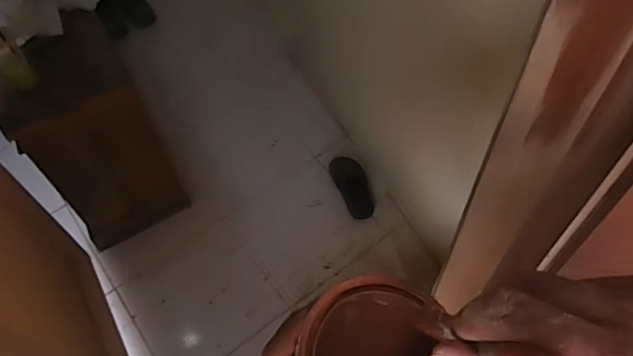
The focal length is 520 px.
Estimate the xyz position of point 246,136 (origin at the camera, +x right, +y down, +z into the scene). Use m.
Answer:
(-0.258, -0.152, 1.901)

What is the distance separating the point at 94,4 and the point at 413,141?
100.5 cm

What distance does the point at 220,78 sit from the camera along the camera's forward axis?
1.983 metres

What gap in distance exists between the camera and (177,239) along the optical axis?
1671 millimetres

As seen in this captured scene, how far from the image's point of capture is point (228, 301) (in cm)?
159.7

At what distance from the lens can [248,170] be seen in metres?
1.846

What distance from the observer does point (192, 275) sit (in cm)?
162.7

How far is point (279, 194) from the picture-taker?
5.866ft

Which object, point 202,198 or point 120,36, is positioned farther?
point 120,36

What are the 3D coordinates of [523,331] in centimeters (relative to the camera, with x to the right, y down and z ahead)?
(7.0, 5.2, 17.5)

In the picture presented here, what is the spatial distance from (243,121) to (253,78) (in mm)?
165

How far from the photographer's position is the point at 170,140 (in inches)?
75.67

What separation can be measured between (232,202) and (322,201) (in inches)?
12.35

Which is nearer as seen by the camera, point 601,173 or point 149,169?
point 601,173

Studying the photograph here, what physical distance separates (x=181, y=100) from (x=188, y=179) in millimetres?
337

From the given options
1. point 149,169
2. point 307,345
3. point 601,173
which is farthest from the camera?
point 149,169

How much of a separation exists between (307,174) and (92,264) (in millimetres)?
748

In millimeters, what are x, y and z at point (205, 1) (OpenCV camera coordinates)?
(-531, -849, 2495)

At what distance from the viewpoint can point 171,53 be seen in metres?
2.136

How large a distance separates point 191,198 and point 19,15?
0.754 m

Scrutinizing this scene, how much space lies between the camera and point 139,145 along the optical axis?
148.3cm

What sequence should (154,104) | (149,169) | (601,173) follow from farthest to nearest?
1. (154,104)
2. (149,169)
3. (601,173)

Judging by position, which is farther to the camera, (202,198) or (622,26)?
(202,198)
